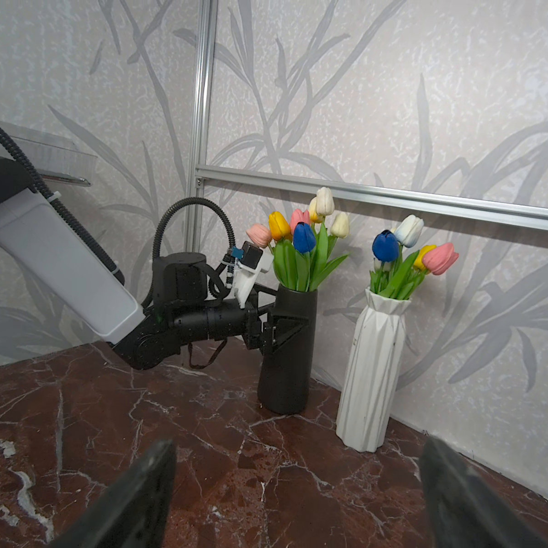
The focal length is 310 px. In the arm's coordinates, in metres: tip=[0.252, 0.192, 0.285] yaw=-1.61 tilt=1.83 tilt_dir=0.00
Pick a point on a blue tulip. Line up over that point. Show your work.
Blue tulip: pixel (303, 236)
Where the gripper would land: below the image
Offset right in the image ≈ 0.014 m
Offset up in the image ≈ 0.401 m
Image right, in the arm's axes = (cos(yaw), sin(yaw)) = (cos(-1.61), sin(-1.61)) = (-0.039, -0.999)
Image up, in the arm's axes = (-sin(yaw), cos(yaw)) = (0.999, -0.039)
Move = offset right * image right + offset up * image up = 0.014 * (-0.039, -0.999) + 0.401 * (0.999, -0.039) = (0.400, -0.030) m
Goal = tip + move = (0.252, 0.192) + (0.400, -0.030) = (0.652, 0.162) m
Distance to move = sqrt(0.400^2 + (-0.030)^2) = 0.401 m
Lined up already (within 0.02 m)? 0.401 >= 0.02, so no
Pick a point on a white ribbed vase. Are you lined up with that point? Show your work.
White ribbed vase: pixel (380, 332)
Where the gripper would land: below the image
Offset right in the image ≈ 0.142 m
Offset up in the image ≈ 0.349 m
Image right, in the arm's axes = (cos(yaw), sin(yaw)) = (cos(-1.61), sin(-1.61)) = (-0.039, -0.999)
Image up, in the arm's axes = (-sin(yaw), cos(yaw)) = (0.999, -0.039)
Move = offset right * image right + offset up * image up = 0.142 * (-0.039, -0.999) + 0.349 * (0.999, -0.039) = (0.343, -0.155) m
Goal = tip + move = (0.252, 0.192) + (0.343, -0.155) = (0.595, 0.037) m
Distance to move = sqrt(0.343^2 + (-0.155)^2) = 0.376 m
Lined up (within 0.02 m)? 0.376 >= 0.02, so no
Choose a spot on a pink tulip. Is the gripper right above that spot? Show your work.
Pink tulip: pixel (440, 257)
Where the gripper would land: below the image
Offset right in the image ≈ 0.203 m
Offset up in the image ≈ 0.337 m
Image right, in the arm's axes = (cos(yaw), sin(yaw)) = (cos(-1.61), sin(-1.61)) = (-0.039, -0.999)
Image up, in the arm's axes = (-sin(yaw), cos(yaw)) = (0.999, -0.039)
Move = offset right * image right + offset up * image up = 0.203 * (-0.039, -0.999) + 0.337 * (0.999, -0.039) = (0.329, -0.216) m
Goal = tip + move = (0.252, 0.192) + (0.329, -0.216) = (0.581, -0.024) m
Distance to move = sqrt(0.329^2 + (-0.216)^2) = 0.394 m
Lined up (within 0.02 m)? 0.394 >= 0.02, so no
